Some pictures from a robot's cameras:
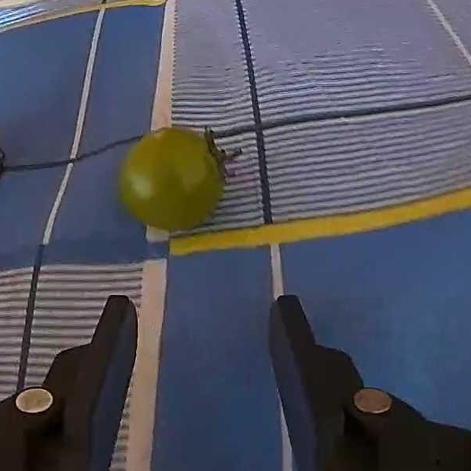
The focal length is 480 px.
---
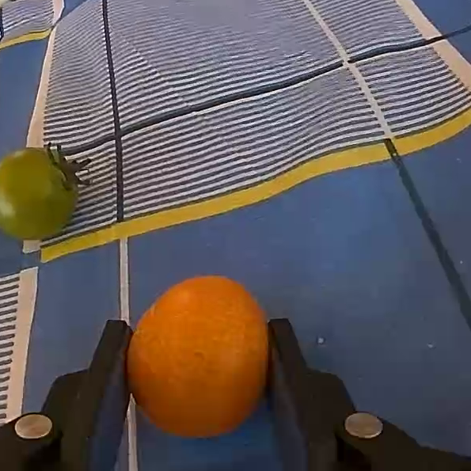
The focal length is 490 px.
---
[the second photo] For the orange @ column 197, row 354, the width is 3 centimeters.
